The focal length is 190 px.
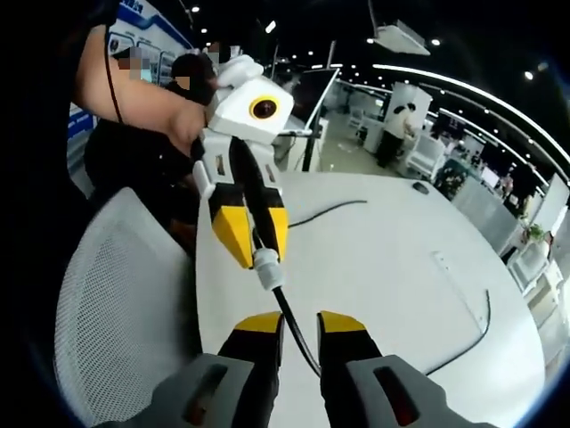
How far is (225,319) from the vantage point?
23.8cm

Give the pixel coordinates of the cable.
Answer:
(287, 312)

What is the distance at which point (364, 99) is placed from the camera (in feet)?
13.55

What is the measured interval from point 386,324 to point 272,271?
27.1 centimetres

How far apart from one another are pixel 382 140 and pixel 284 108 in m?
3.77

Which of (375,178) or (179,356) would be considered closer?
(179,356)

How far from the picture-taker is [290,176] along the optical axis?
611 mm

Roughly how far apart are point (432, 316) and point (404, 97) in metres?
5.53

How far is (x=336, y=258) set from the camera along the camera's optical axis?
0.37 metres

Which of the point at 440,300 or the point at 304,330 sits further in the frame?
the point at 440,300

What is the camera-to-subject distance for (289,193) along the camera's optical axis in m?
0.53

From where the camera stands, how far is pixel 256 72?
12.8 cm

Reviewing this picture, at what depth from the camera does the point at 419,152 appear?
214.1 cm

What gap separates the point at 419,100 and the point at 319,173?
524.0 cm

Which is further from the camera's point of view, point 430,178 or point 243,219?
point 430,178

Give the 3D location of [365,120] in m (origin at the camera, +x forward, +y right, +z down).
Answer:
(3.657, 1.639, -2.308)

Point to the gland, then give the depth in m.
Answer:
(265, 266), 0.125 m

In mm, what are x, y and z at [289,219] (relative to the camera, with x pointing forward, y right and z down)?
(440, -9, -4)

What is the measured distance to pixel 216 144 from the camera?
0.480 ft
